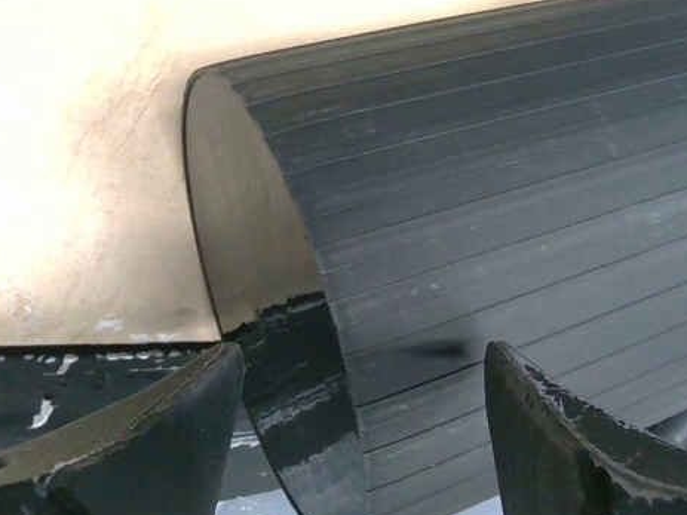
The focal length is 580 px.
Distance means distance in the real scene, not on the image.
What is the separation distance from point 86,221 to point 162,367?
9.3 centimetres

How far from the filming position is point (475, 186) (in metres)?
0.158

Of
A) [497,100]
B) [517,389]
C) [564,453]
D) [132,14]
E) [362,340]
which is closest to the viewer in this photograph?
[564,453]

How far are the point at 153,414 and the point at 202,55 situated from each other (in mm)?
209

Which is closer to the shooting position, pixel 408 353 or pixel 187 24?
pixel 408 353

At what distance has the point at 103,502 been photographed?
77mm

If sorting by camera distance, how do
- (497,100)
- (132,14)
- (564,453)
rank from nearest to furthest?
(564,453) < (497,100) < (132,14)

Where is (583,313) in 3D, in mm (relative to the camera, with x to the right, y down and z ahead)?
(70, 16, 162)

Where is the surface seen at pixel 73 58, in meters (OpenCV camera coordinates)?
(-0.108, -0.080, 0.240)

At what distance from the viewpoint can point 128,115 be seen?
26.0 cm

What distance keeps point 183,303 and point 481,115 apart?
20.5 centimetres

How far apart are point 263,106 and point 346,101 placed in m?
0.024

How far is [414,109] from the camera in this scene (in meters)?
0.168

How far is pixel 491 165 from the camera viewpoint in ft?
0.528

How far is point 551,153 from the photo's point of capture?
165 mm

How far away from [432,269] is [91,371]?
0.713 ft

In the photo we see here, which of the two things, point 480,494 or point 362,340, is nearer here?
point 362,340

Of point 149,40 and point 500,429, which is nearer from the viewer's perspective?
point 500,429

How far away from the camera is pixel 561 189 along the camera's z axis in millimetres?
162

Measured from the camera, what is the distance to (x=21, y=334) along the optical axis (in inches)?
10.89

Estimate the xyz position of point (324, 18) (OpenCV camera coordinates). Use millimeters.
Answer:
(-9, -119, 289)

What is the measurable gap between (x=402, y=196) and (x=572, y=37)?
0.311ft

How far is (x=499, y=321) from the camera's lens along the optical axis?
155 mm
